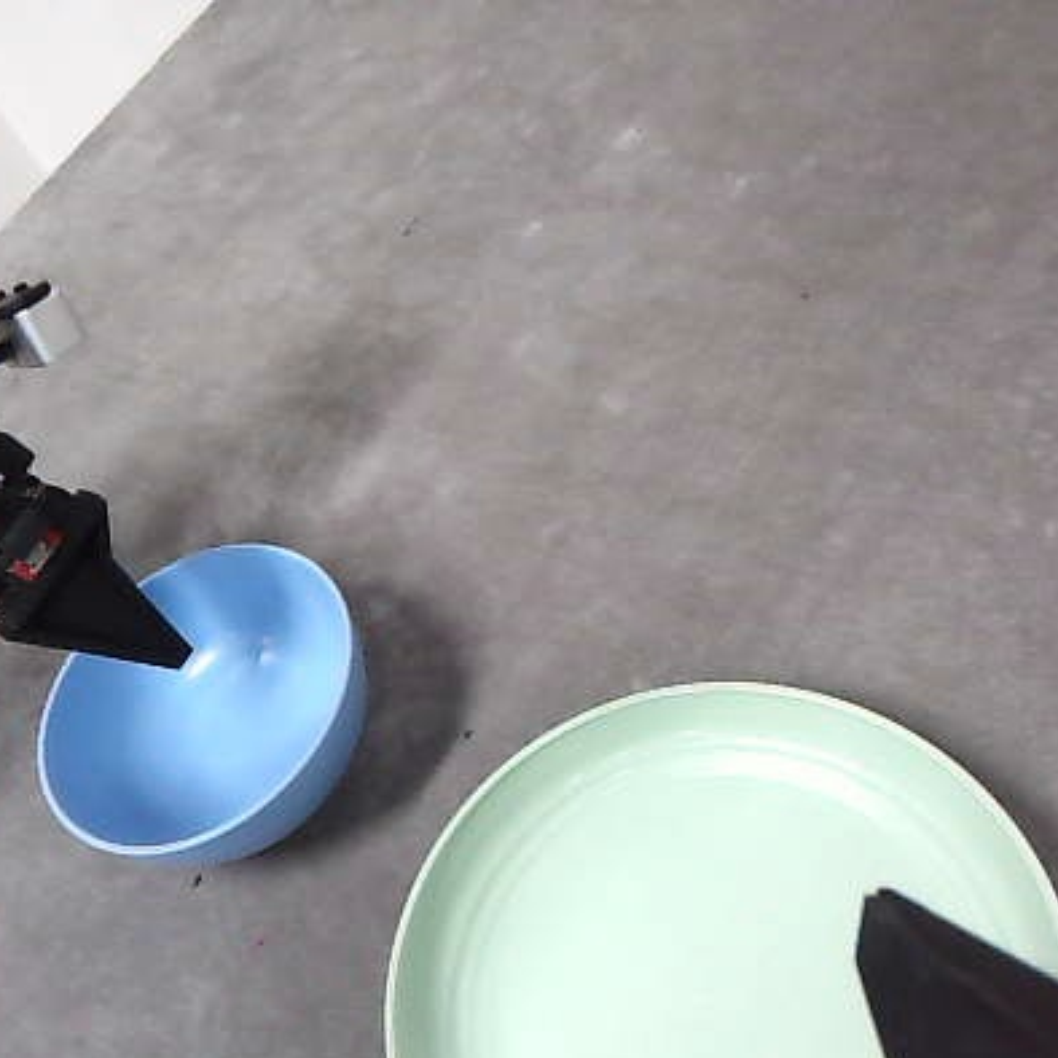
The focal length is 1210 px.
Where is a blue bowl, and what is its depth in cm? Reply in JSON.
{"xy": [221, 726], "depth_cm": 49.6}
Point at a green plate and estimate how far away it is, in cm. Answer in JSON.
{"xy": [726, 981], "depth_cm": 37.4}
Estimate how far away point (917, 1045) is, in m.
0.109
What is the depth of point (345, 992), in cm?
42.4
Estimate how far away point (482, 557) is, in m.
0.509
